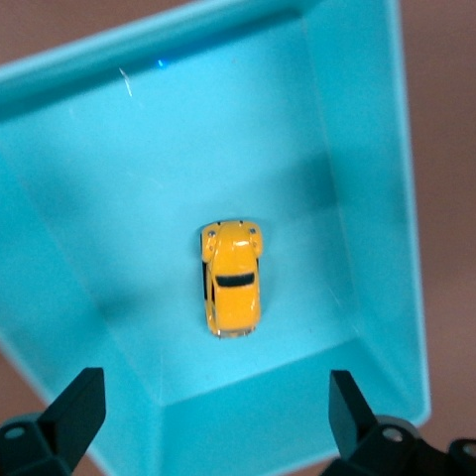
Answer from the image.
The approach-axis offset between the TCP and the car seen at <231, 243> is 140 millimeters.
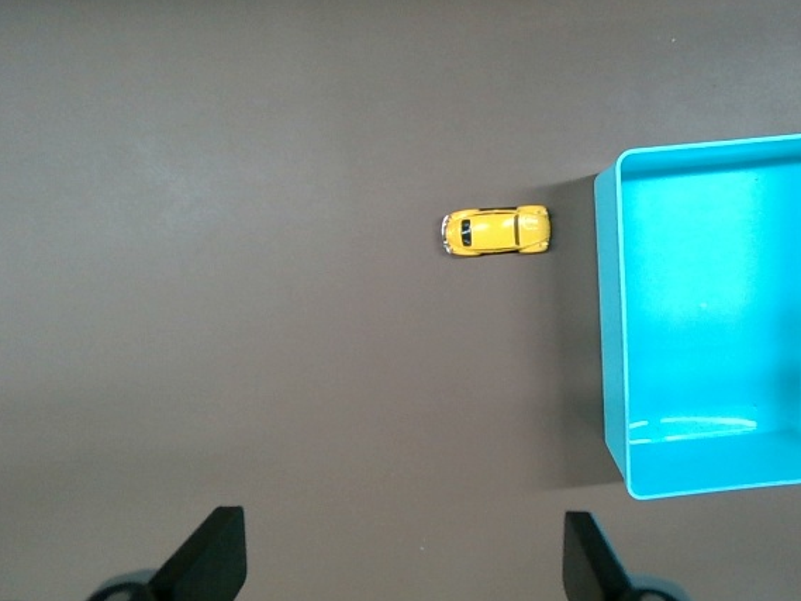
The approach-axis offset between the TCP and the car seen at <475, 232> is 408 millimeters.
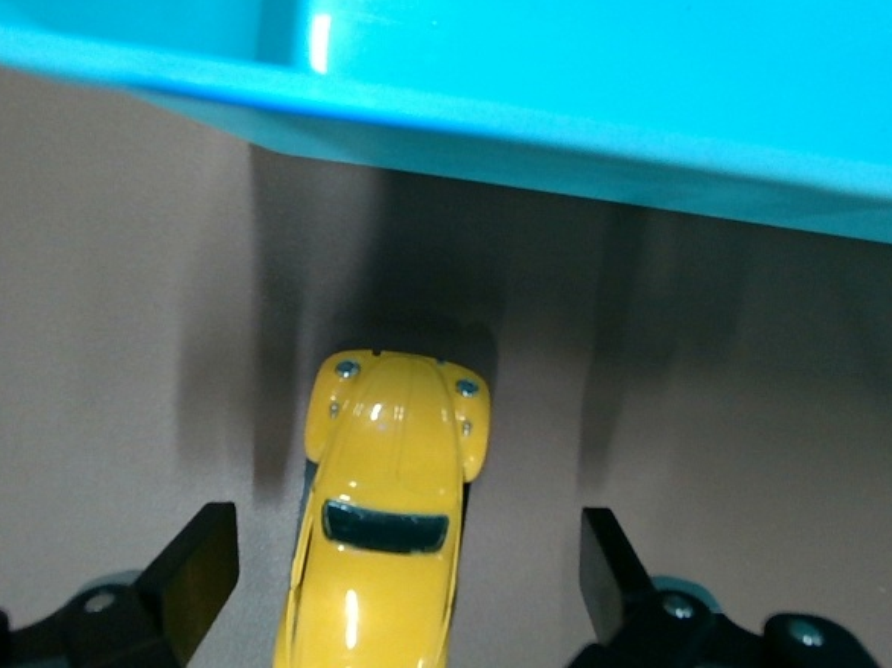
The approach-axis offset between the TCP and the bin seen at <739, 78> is 40 millimeters.
